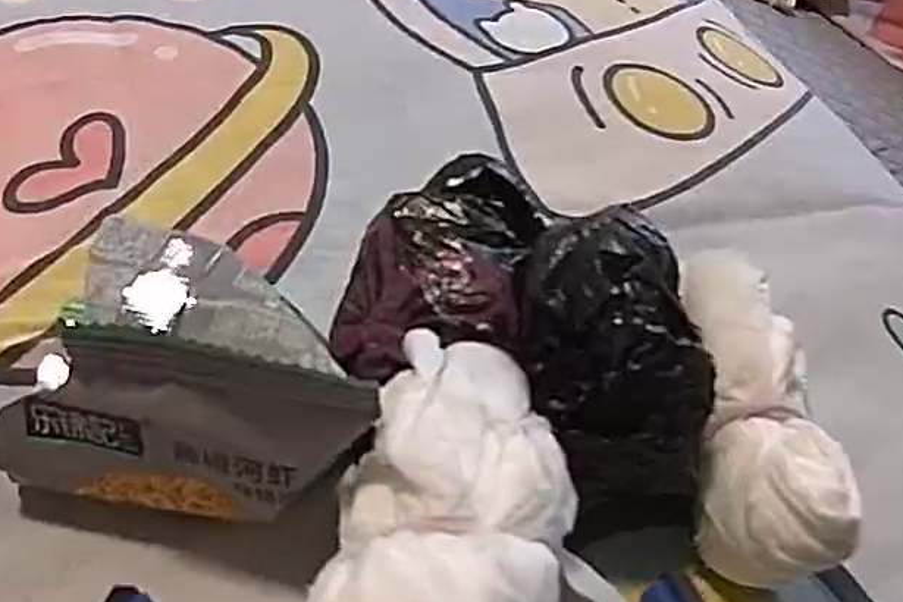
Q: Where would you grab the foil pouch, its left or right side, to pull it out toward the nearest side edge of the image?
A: left
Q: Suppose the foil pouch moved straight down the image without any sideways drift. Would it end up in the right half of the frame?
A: no
